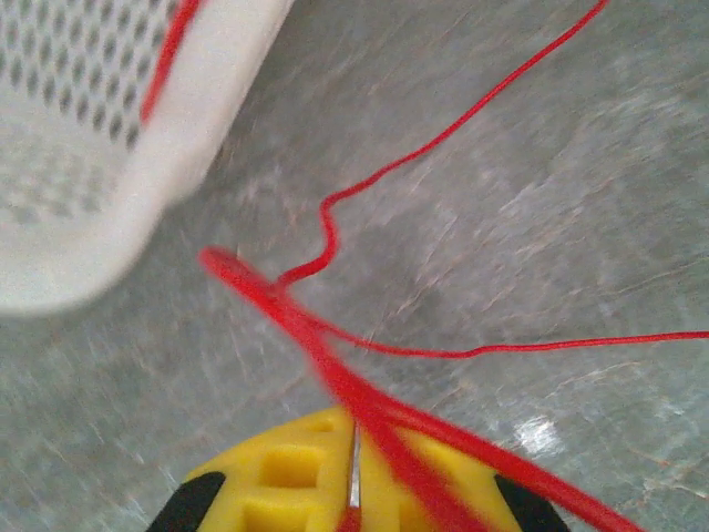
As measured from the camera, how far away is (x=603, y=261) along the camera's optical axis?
0.668 feet

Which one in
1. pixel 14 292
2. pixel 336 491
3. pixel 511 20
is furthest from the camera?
pixel 511 20

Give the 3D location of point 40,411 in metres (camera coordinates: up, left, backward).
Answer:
(-0.079, 0.168, -0.226)

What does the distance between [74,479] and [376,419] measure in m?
0.227

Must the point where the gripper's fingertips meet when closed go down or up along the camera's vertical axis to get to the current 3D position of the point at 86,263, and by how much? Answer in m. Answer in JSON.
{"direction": "up", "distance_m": 0.035}

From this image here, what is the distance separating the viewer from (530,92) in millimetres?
203

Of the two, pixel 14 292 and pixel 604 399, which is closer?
pixel 14 292

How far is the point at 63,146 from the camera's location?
209 mm

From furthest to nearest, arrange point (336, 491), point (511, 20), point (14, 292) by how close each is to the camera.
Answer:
point (511, 20) → point (14, 292) → point (336, 491)

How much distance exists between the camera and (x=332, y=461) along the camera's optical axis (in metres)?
0.069

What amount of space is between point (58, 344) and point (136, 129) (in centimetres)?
11.9

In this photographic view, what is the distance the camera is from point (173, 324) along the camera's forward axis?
0.219m

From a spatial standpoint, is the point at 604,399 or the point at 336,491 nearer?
the point at 336,491

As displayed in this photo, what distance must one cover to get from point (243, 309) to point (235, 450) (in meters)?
0.150

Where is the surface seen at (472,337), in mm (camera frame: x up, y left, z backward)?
(-36, -55, -209)

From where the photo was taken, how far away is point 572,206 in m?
0.204

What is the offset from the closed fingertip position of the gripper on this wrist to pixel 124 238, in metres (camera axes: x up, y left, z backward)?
(0.041, 0.060, -0.016)

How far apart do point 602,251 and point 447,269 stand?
0.073 m

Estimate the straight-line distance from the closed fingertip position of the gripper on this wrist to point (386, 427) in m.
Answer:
0.015

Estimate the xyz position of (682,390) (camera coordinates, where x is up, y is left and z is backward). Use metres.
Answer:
(-0.061, -0.154, -0.204)

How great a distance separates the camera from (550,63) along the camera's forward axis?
202 mm

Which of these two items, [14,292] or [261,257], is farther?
[261,257]

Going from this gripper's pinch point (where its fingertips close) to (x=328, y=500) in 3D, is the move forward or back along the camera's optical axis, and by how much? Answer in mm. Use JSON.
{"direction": "back", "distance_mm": 35}

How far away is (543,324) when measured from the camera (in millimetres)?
207

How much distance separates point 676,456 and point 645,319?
0.067 meters

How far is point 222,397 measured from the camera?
0.219m

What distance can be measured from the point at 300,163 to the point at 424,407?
0.134m
